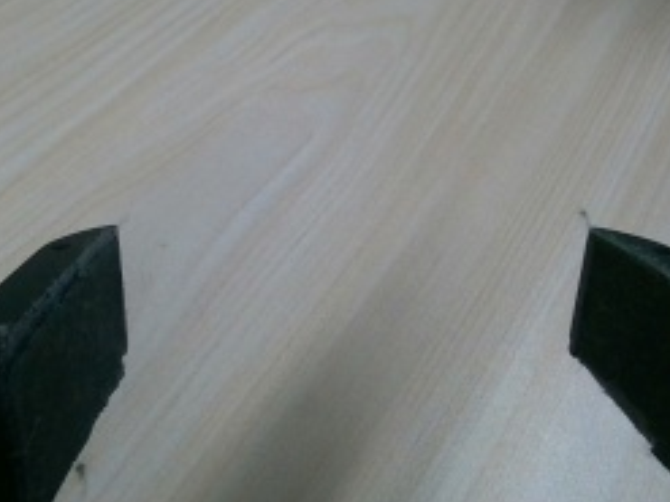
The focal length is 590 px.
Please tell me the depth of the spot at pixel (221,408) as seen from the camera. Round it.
I'd say 15 centimeters.
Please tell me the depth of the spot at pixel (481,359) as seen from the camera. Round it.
I'd say 17 centimeters.
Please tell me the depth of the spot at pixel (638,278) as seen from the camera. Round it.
I'd say 8 centimeters.
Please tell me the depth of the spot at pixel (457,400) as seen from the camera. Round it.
I'd say 16 centimeters.
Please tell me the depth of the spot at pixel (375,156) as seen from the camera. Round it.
I'd say 19 centimeters.
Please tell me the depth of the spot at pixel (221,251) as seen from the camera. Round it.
I'd say 17 centimeters.
